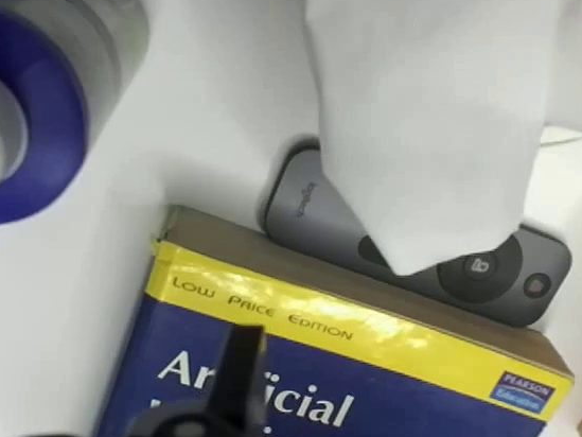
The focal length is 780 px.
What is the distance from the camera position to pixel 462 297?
35.2cm

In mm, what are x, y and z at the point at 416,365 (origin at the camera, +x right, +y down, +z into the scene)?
(53, 62, 322)

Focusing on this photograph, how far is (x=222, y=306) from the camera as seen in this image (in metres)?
0.306

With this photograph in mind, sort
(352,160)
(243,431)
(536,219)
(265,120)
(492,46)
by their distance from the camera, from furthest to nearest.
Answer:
1. (536,219)
2. (265,120)
3. (352,160)
4. (492,46)
5. (243,431)

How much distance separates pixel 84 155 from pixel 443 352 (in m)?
0.189

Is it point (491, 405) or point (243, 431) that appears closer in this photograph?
point (243, 431)

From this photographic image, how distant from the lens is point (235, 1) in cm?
30.4

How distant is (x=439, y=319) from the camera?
329 millimetres

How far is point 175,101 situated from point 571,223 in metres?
0.182

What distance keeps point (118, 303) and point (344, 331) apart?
106mm

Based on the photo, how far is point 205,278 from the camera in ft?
0.987

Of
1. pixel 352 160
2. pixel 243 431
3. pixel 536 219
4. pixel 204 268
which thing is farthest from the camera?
pixel 536 219

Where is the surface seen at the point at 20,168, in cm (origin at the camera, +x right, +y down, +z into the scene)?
(-6.0, -1.1, 17.7)

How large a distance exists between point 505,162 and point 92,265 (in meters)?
0.193

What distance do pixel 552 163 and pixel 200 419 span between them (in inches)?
10.22

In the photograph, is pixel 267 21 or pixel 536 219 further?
pixel 536 219

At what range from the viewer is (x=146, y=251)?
0.342 metres

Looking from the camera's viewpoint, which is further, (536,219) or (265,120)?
(536,219)

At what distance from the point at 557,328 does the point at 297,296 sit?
0.468 feet

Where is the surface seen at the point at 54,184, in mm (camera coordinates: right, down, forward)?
(-55, -8, 184)

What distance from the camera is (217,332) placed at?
0.310m

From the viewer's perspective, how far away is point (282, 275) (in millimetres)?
308

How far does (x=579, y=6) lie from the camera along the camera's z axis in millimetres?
207
